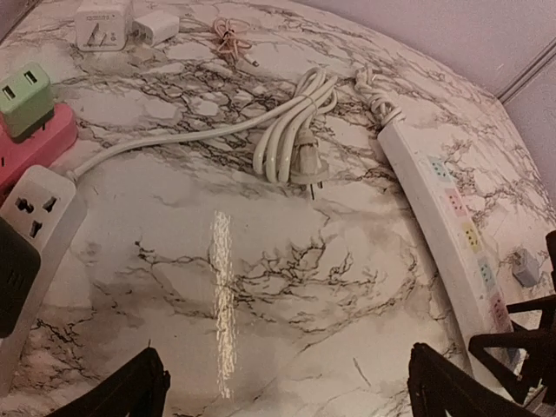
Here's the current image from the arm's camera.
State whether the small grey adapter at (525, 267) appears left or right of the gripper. right
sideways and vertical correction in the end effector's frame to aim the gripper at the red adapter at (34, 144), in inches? left by 7.2 inches, up by 2.7 inches
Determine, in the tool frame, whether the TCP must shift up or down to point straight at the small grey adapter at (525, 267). down
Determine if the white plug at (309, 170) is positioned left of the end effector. no
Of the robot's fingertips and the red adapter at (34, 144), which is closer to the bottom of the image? the robot's fingertips
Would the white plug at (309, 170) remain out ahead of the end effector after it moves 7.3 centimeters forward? yes
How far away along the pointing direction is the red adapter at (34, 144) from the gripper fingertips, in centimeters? 10.1 centimeters
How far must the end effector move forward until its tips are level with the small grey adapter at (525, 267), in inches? 7.5 inches
